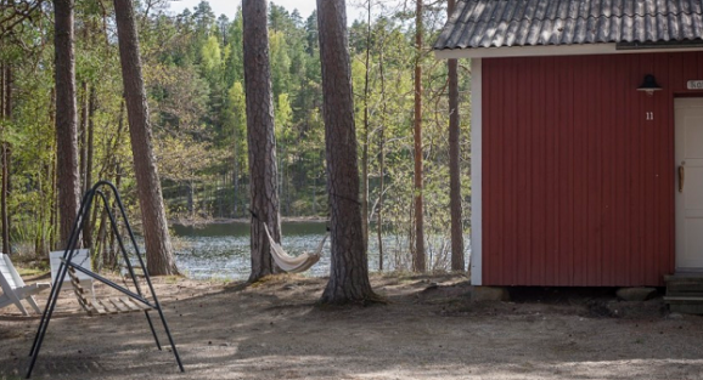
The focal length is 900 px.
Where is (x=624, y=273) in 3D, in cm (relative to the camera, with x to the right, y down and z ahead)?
(291, 89, 962)

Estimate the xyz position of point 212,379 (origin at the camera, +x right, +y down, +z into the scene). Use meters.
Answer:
(-0.97, 1.32, 6.27)

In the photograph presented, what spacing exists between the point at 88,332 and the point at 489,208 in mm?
4372

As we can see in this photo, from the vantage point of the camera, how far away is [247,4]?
12.2 meters

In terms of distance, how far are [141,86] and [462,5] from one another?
5.82m

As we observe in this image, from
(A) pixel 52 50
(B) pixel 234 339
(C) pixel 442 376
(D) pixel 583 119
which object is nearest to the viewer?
(C) pixel 442 376

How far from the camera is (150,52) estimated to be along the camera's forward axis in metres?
23.0

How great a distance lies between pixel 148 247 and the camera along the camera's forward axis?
14235 millimetres

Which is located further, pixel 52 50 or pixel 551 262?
pixel 52 50

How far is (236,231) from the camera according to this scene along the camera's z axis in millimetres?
43016

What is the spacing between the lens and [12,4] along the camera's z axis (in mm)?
14558

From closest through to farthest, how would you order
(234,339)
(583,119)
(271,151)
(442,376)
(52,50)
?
(442,376)
(234,339)
(583,119)
(271,151)
(52,50)

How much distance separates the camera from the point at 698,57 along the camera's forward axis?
9497mm

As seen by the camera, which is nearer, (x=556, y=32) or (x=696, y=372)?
(x=696, y=372)

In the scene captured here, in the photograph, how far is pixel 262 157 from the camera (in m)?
12.3

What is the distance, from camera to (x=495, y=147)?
983 centimetres

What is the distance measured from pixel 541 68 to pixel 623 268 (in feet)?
7.61

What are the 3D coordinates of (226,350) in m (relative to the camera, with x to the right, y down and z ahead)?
(-1.05, 1.35, 7.60)

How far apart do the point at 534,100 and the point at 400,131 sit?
15110 mm

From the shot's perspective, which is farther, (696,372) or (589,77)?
(589,77)

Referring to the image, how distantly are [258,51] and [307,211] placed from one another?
4162 cm

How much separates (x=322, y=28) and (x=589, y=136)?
123 inches

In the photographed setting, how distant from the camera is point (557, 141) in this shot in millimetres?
9724
